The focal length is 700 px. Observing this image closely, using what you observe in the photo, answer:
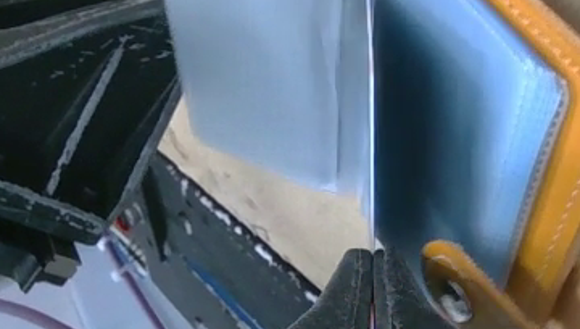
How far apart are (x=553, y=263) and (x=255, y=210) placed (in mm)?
200

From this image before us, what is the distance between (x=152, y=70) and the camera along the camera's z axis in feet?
0.71

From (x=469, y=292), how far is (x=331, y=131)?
0.08 metres

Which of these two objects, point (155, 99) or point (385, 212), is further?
point (155, 99)

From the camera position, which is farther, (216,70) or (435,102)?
(216,70)

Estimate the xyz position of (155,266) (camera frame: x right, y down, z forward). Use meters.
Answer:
(-0.086, 0.067, 0.466)

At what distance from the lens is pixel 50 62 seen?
19.8 cm

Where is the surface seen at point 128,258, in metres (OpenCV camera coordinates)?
(-0.117, 0.070, 0.531)

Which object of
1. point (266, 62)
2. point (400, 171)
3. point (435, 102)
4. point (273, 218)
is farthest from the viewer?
point (273, 218)

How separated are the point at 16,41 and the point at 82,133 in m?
0.03

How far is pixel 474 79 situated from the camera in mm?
127

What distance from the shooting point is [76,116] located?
210mm

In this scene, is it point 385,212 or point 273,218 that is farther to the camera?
point 273,218

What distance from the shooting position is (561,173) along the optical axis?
11.3 centimetres

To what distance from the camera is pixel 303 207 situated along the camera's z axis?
268 mm

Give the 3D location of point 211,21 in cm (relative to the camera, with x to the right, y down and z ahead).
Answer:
(-2.0, -3.7, 18.8)

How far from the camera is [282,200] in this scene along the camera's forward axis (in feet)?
0.92

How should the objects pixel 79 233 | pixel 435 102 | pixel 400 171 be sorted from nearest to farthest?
pixel 435 102 < pixel 400 171 < pixel 79 233

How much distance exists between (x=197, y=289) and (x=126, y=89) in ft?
0.71

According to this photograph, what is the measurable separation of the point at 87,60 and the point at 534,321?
0.14 metres

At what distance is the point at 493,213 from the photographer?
12.9 centimetres

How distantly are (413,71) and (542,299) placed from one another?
0.183 feet

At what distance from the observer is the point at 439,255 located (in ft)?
0.43
